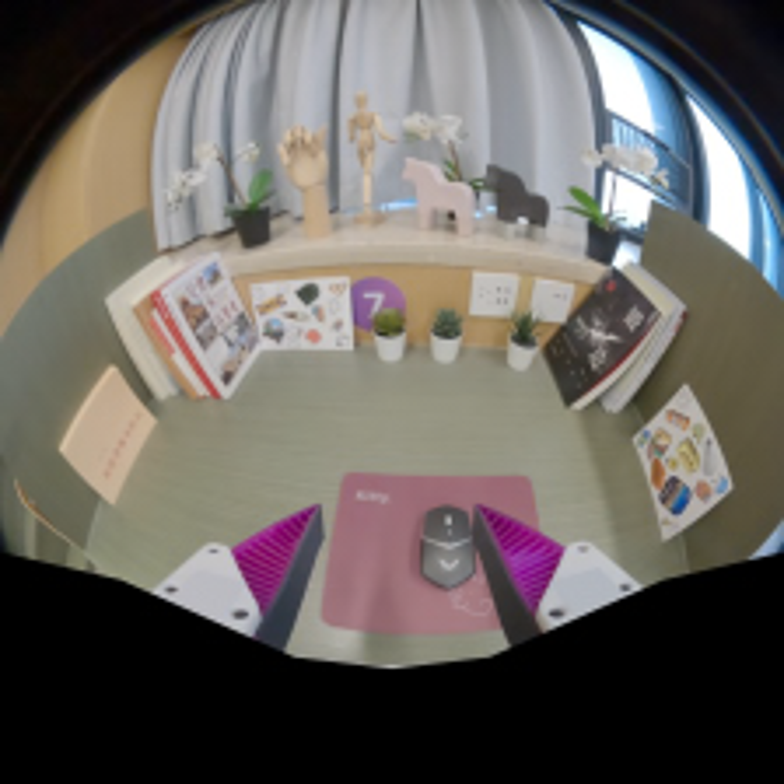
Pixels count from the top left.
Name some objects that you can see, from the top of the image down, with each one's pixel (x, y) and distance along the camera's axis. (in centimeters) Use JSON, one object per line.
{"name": "wooden hand model", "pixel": [302, 152], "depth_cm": 41.6}
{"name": "pink horse figurine", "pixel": [435, 194], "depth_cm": 48.7}
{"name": "white orchid plant", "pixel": [176, 194], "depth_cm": 40.7}
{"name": "black horse figurine", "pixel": [516, 201], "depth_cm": 47.3}
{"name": "red and white book", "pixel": [201, 309], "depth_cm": 45.8}
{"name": "sticker sheet", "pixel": [288, 313], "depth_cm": 58.4}
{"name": "small potted plant", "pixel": [390, 323], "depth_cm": 55.2}
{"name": "small potted plant", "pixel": [446, 330], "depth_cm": 55.1}
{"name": "black book", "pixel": [607, 334], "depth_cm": 42.8}
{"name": "small potted plant", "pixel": [523, 348], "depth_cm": 52.2}
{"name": "gray computer mouse", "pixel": [446, 544], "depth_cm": 30.1}
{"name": "pink mouse pad", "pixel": [376, 582], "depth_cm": 29.8}

